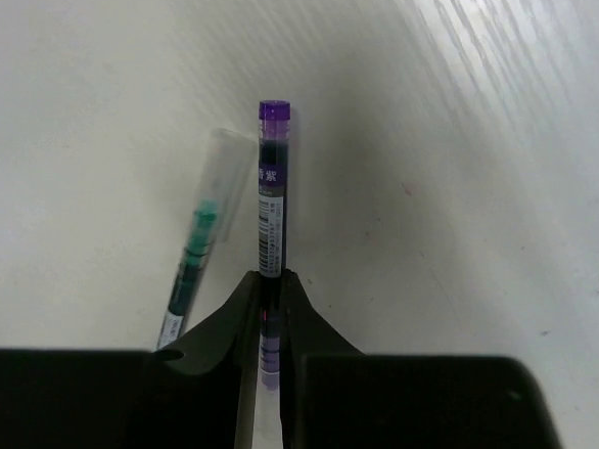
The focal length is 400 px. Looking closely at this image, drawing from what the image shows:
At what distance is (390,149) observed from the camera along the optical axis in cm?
13.3

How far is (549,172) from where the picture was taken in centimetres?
12.7

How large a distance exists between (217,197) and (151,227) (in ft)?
0.112

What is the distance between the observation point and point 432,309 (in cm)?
15.4

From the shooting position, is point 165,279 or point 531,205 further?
point 165,279

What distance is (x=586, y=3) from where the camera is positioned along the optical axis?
10.8 centimetres

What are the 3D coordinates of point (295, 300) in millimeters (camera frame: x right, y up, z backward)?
(-1, -21, -113)

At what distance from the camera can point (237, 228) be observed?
0.155m

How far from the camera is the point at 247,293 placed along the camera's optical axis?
0.390 ft

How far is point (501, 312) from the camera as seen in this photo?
0.491ft

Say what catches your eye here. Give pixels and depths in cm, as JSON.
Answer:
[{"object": "worktop", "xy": [65, 138], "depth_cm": 15.4}, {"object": "purple pen", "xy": [273, 189], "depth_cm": 12.9}]

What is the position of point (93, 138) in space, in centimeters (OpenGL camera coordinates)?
(-7.9, 3.3, -15.1)

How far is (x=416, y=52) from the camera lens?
12.0 centimetres

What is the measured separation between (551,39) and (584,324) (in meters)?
0.100

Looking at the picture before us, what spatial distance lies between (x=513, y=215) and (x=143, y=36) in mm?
137

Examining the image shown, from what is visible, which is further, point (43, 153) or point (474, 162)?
point (43, 153)

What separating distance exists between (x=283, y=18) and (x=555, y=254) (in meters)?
0.118

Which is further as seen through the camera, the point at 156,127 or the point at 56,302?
the point at 56,302
